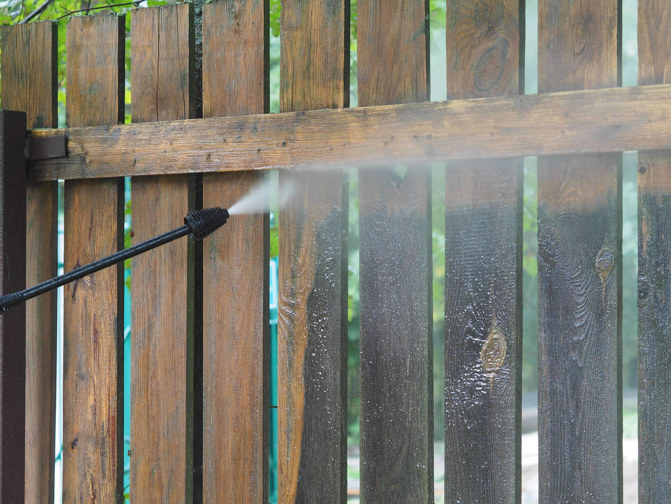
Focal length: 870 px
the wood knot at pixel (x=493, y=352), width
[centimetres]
Around 3.4 cm.
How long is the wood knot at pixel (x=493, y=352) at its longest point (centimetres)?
Around 10.0 cm.
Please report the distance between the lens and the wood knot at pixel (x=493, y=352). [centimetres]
Around 118.1 cm.
